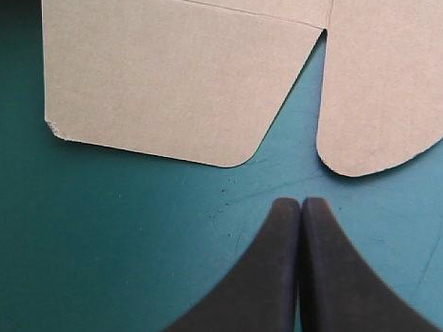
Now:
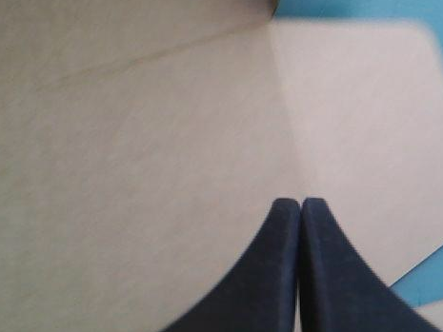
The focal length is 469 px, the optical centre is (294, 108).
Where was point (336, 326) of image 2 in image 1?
on the gripper
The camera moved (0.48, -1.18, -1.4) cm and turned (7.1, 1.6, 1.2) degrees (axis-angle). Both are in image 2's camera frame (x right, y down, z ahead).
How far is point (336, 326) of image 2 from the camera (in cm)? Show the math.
In image 1: it moves with the camera, so can't triangulate
Estimated depth ≈ 6.7 cm
